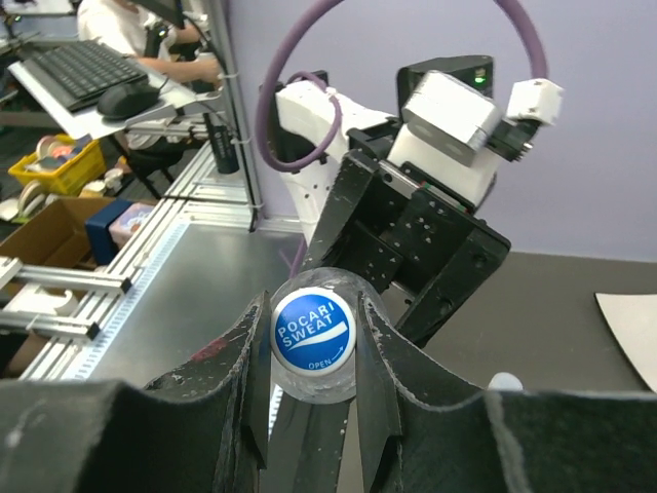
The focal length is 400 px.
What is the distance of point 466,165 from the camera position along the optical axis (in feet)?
0.701

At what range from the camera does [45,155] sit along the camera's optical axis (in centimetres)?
250.9

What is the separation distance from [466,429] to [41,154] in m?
3.123

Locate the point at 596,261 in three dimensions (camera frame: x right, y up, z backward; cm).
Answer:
(57.3, -2.4, -84.9)

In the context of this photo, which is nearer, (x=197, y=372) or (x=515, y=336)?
(x=197, y=372)

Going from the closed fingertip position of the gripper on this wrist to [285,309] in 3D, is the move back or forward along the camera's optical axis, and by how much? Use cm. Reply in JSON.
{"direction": "back", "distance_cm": 1.8}

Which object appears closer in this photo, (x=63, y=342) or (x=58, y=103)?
(x=58, y=103)

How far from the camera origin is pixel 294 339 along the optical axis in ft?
0.330

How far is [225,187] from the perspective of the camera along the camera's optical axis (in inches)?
44.53

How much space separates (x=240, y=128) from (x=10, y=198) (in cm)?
244.5

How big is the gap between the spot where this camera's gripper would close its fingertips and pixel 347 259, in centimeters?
13.5

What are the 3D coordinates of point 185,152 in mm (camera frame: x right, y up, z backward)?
(-530, 361, -1486)

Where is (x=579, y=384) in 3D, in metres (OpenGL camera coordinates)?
(0.414, -0.222, -0.656)

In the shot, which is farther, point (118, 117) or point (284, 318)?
point (118, 117)

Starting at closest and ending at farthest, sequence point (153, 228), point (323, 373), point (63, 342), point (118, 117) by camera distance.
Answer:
point (323, 373), point (118, 117), point (63, 342), point (153, 228)

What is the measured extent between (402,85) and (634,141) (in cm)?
65.8

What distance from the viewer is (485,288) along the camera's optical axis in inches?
32.11

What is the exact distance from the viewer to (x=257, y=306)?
0.135 m

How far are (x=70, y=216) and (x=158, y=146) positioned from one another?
60.4 cm

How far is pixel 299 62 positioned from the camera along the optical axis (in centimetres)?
73.9

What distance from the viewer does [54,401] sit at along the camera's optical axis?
33mm

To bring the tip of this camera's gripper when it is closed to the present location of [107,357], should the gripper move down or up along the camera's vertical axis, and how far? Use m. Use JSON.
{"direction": "down", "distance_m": 0.181}

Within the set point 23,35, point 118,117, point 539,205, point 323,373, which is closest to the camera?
point 323,373

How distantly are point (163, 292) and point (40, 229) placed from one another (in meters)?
1.227

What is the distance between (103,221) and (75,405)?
68.39 inches

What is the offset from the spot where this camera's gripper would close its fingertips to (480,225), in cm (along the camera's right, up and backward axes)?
(8.6, 3.3, -6.7)

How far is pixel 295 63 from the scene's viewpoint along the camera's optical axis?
741mm
